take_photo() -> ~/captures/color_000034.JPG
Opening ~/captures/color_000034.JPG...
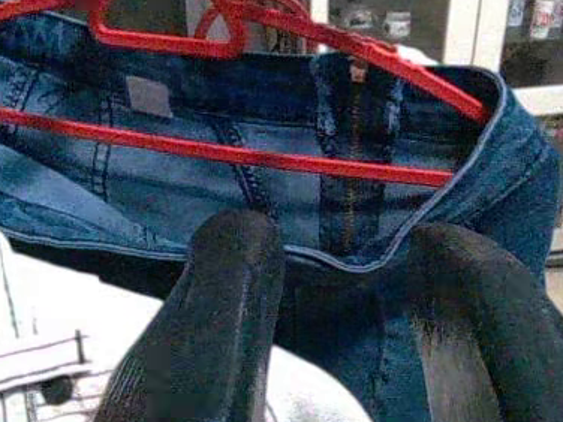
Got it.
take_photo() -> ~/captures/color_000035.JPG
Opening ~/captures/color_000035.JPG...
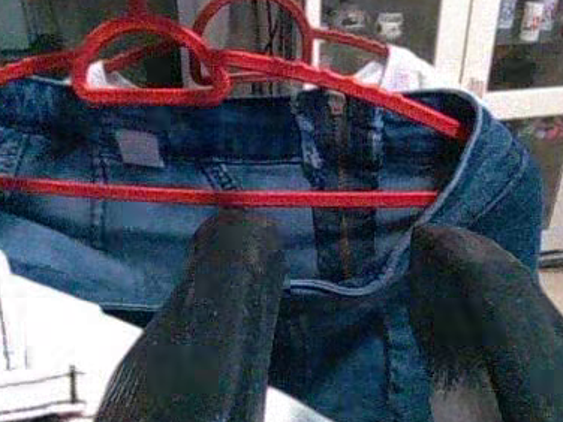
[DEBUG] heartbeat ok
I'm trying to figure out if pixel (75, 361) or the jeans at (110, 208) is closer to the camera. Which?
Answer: Pixel (75, 361) is in front.
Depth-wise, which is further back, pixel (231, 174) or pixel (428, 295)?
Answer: That's pixel (231, 174).
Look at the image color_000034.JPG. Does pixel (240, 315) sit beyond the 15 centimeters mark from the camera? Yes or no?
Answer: no
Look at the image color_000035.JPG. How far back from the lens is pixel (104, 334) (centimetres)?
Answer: Maybe 16.6 centimeters.
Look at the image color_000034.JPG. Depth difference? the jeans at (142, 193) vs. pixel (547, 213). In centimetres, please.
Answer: Close to 4.2 centimeters.
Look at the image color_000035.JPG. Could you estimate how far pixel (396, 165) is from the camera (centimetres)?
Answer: It's 27.7 centimeters away.
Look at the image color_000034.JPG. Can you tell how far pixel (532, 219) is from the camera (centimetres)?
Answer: 26.1 centimeters, roughly.
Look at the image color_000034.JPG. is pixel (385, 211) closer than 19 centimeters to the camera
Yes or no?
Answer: no
